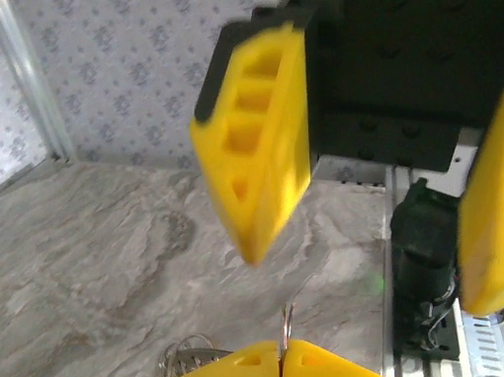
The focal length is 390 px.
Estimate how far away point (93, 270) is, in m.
0.550
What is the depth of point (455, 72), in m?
0.124
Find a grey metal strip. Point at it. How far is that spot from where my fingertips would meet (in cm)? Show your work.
Where the fingertips would meet: at (279, 365), depth ~ 9.3 cm
Grey metal strip: at (13, 36), depth ~ 74.5 cm
Forward = object depth - fingertip depth = 74.5 - 9.3 = 65.2 cm
Right of the fingertips ~ -50.7 cm
Down from the fingertips ~ -39.3 cm
Straight-line distance = sqrt(forward**2 + right**2 + down**2) = sqrt(65.2**2 + (-50.7)**2 + (-39.3)**2) = 91.5 cm
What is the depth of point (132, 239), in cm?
60.4
